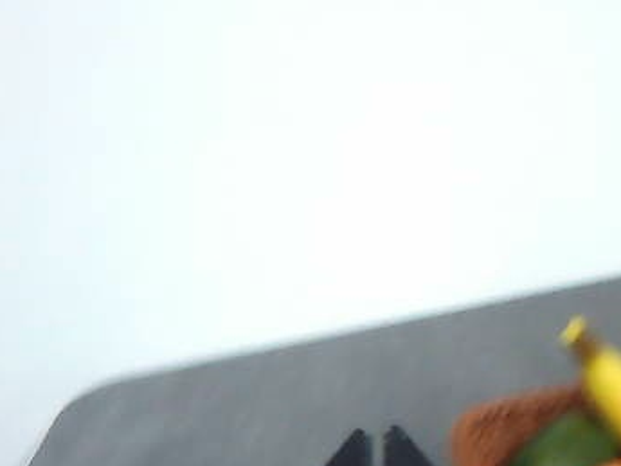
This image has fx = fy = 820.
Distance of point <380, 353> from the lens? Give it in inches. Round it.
29 in
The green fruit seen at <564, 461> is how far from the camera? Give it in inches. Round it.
17 in
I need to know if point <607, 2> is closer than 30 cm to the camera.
no
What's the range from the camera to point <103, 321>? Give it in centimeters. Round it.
76 cm
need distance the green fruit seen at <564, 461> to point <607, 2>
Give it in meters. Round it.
0.42 m
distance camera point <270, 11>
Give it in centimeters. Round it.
67 cm
